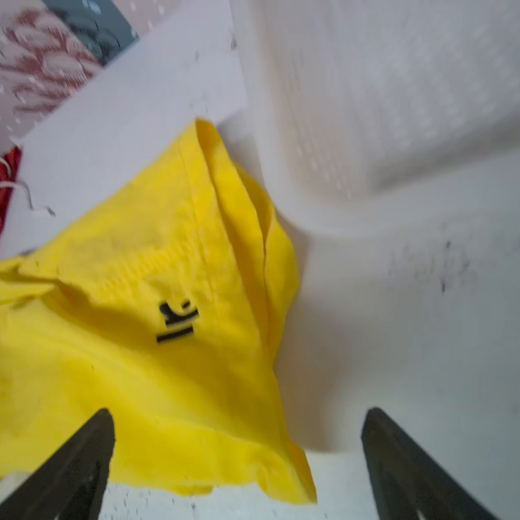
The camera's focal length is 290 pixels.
**Were the photo reflected across its horizontal midline, where would the yellow fabric near (46,351) end up, left or right?**
Left

**Which way must the camera pan, left or right, for the white perforated basket near (424,109) to leave the frame without ever passing the middle?**
Left

